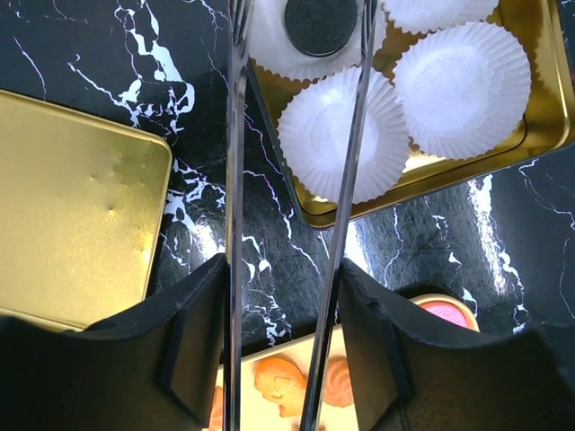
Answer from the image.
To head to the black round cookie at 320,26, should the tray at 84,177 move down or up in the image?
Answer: Up.
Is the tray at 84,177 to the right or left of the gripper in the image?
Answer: Left.
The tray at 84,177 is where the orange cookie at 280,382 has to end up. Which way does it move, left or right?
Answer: Left.
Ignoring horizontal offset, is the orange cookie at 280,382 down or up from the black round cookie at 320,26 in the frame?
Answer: Down.
